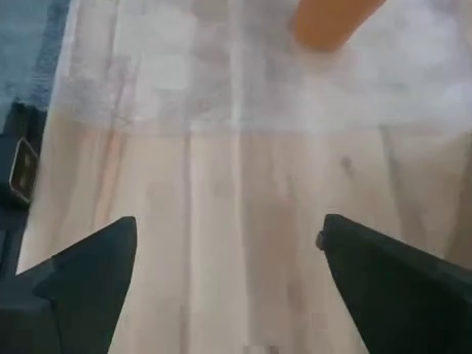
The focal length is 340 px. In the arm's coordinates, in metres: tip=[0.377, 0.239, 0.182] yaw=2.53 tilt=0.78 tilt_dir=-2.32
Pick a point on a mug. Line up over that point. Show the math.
Mug: at (335, 13)
Spot straight below the gripper: (177, 280)
Gap right in the image ≈ 0.167 m
Gap up in the image ≈ 0.279 m
Image right, in the arm's axes = (cos(yaw), sin(yaw)) = (cos(2.53), sin(2.53)) = (-0.819, 0.574)
Image up, in the arm's axes = (-sin(yaw), cos(yaw)) = (-0.574, -0.819)
Move = gap right · image right + gap up · image up = 0.167 · (-0.819, 0.574) + 0.279 · (-0.574, -0.819) = (-0.297, -0.133) m
Target = tip + move = (0.377, 0.239) + (-0.297, -0.133) = (0.080, 0.106) m
Length of the move = √((-0.297)² + (-0.133)²) = 0.325 m
Already lined up (within 0.02 m)? 0.325 ≥ 0.02, so no
